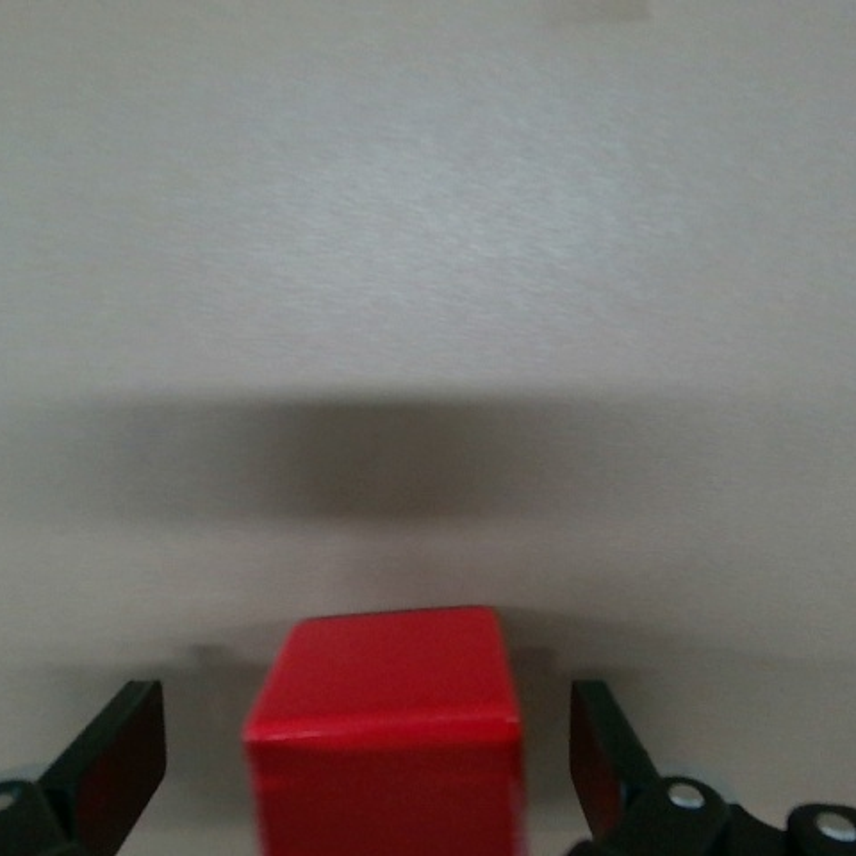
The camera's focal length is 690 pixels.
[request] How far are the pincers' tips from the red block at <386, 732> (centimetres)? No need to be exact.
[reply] 5
